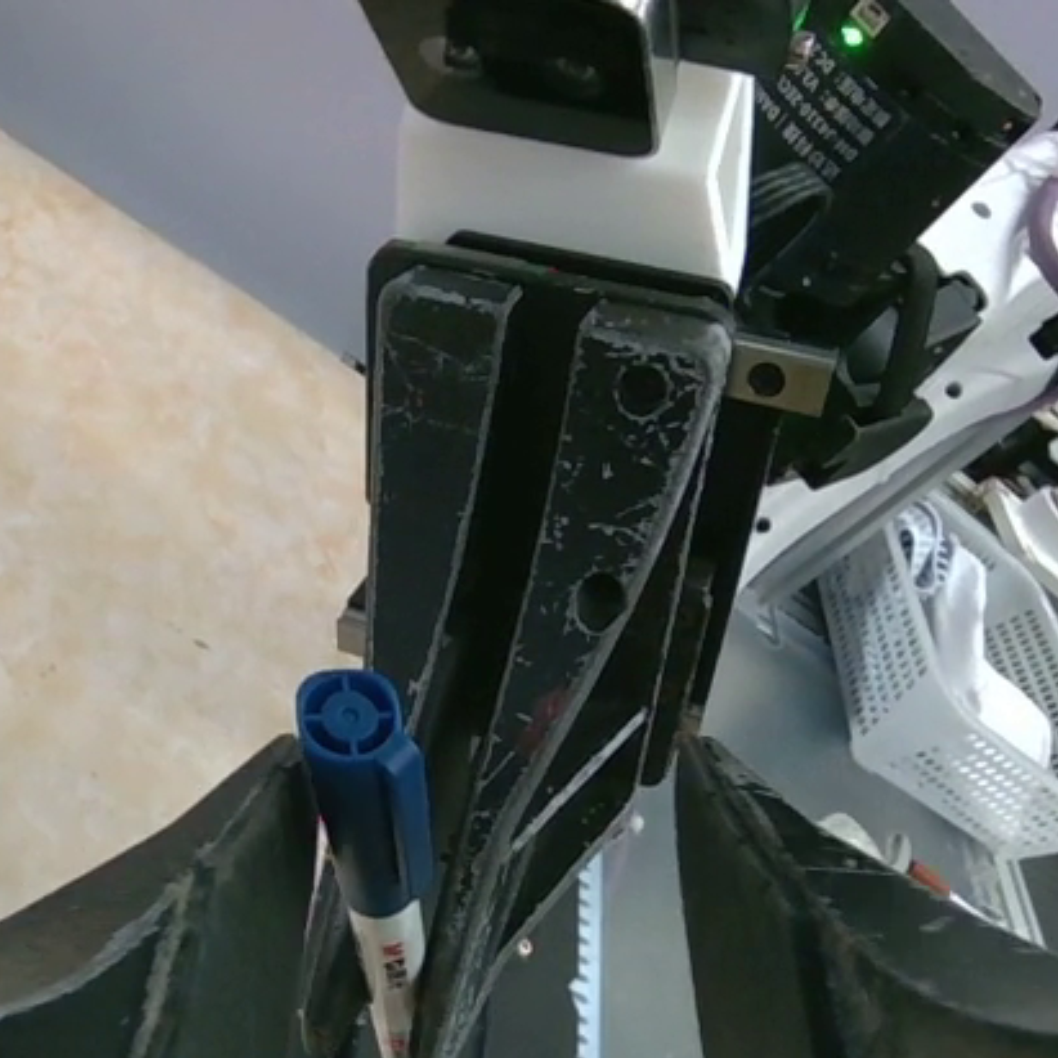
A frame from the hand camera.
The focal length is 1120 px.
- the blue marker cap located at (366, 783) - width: 1.3 cm
